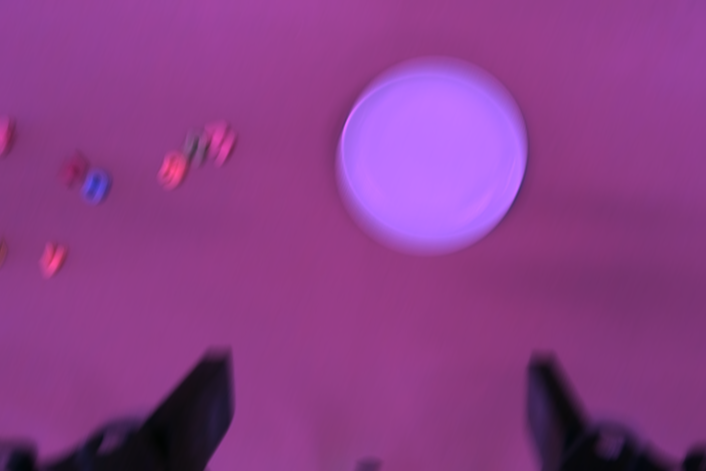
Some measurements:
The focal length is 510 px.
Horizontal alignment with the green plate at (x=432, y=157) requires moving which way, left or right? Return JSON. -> {"answer": "right"}
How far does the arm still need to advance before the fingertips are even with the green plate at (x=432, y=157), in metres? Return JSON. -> {"answer_m": 0.400}
